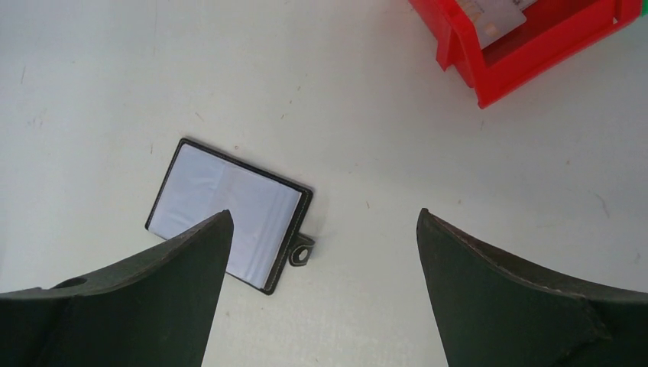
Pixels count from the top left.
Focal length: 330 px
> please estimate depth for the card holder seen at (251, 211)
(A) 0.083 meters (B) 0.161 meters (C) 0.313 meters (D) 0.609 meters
(C) 0.313 meters
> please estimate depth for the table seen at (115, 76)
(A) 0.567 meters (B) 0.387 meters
(B) 0.387 meters
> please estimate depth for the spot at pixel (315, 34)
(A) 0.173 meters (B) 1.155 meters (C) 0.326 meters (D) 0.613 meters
(C) 0.326 meters
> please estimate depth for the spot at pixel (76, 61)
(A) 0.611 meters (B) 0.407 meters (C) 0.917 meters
(B) 0.407 meters
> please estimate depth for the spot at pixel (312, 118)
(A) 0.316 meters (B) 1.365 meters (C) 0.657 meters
(A) 0.316 meters
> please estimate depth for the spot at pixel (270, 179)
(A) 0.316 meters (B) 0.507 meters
(A) 0.316 meters
